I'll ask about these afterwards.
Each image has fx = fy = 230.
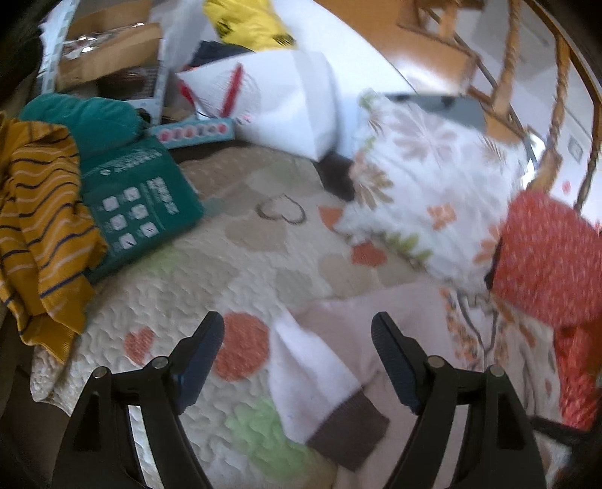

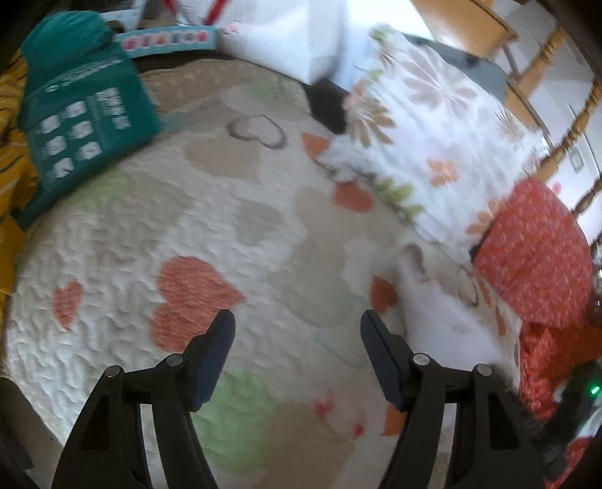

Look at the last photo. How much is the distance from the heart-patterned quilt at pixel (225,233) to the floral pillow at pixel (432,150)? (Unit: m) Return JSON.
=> {"result_m": 0.409}
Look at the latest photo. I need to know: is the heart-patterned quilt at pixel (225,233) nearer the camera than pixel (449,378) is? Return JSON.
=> {"result": false}
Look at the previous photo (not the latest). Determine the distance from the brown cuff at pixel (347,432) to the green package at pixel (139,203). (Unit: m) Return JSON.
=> {"result_m": 0.420}
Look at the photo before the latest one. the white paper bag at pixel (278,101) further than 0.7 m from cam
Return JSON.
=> {"result": false}
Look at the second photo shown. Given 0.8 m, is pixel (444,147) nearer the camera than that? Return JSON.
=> {"result": true}
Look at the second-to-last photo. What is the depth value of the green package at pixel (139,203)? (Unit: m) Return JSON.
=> {"result_m": 0.294}
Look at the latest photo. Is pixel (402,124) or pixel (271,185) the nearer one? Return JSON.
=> {"result": "pixel (271,185)"}
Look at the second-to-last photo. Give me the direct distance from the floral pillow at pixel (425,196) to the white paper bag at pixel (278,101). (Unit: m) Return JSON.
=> {"result_m": 0.424}
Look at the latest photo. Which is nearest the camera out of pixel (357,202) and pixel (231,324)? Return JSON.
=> {"result": "pixel (231,324)"}
